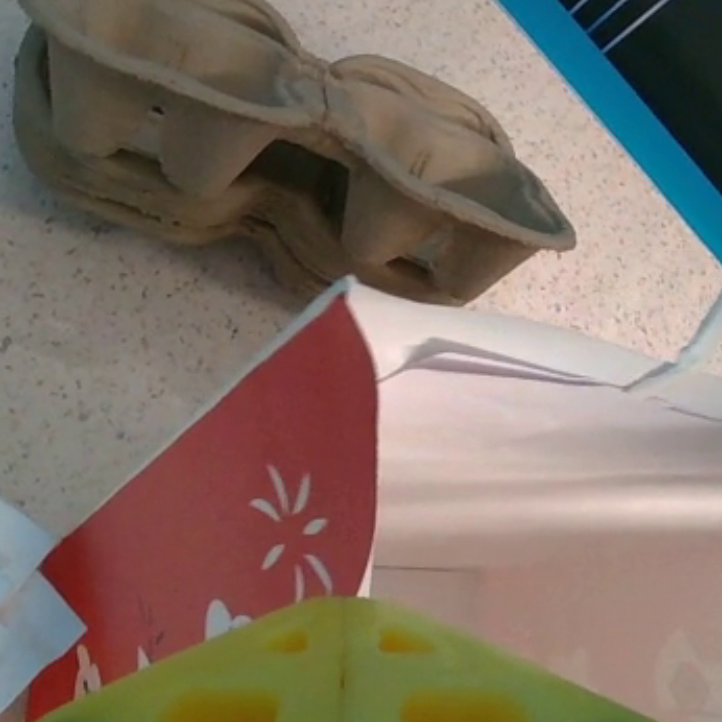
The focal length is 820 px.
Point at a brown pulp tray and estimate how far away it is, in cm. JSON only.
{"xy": [176, 109], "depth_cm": 25.9}
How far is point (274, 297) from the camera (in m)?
0.403
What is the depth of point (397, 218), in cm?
29.2
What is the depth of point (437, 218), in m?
0.291
